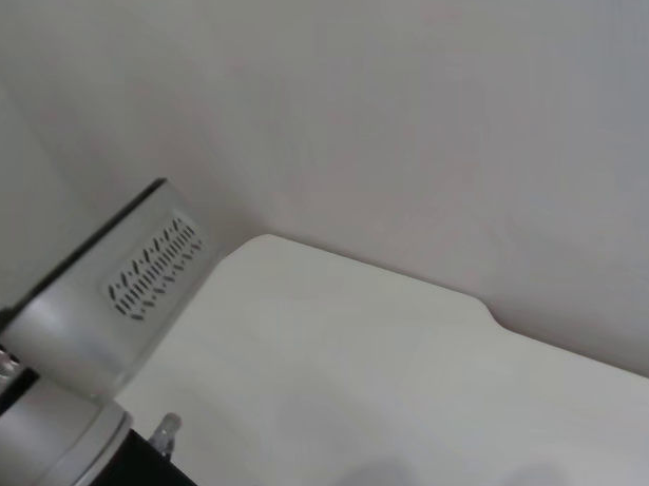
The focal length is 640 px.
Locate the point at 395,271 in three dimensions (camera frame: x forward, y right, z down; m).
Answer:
(0.661, 0.073, 0.030)

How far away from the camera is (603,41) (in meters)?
0.345

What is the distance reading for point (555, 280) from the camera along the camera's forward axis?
1.607 ft

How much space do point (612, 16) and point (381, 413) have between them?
0.320m

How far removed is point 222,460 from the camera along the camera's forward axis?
52.5cm

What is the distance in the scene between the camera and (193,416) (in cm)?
58.6

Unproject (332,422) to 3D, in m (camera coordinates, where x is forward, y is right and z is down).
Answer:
(0.513, 0.007, 0.144)

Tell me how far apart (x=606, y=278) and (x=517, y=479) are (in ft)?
0.500

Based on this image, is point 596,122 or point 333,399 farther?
point 333,399

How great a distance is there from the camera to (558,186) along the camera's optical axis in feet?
1.405

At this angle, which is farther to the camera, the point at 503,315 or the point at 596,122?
the point at 503,315

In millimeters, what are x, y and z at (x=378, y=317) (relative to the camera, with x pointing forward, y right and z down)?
(606, 51, 71)

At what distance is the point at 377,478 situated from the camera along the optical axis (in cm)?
45.0

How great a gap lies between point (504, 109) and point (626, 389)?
0.681ft

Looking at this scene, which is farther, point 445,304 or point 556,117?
point 445,304

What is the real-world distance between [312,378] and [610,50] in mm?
355

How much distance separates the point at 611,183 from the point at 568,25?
0.344ft

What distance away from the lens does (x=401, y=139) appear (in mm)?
510

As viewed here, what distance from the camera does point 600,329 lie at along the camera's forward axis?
48.6 cm

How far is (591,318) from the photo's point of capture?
48.7 cm

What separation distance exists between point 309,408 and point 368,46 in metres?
0.294
